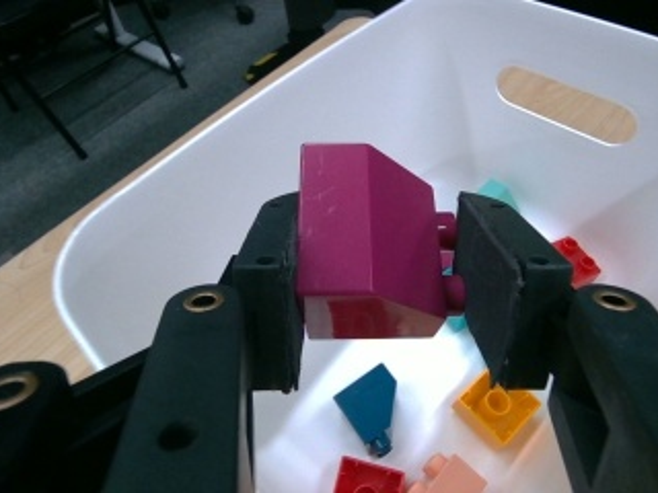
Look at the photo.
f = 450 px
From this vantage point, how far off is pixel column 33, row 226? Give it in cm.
Relative to the camera, pixel column 33, row 226 sits at a depth of 135.1 cm.
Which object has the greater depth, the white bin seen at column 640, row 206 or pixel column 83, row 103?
Between the white bin seen at column 640, row 206 and pixel column 83, row 103, the more distant from the lens is pixel column 83, row 103.
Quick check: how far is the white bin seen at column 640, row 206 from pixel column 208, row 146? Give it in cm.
In the real scene, the white bin seen at column 640, row 206 and pixel column 208, row 146 are separated by 23.9 cm, point to point.
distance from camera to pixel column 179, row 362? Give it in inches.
Seen from the camera, pixel column 179, row 362 lies at a depth of 2.4 in.
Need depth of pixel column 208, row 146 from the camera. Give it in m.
Looking through the camera, pixel column 208, row 146 is about 0.194 m away.
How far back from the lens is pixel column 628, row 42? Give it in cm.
Pixel column 628, row 42 is at a depth of 20.5 cm.
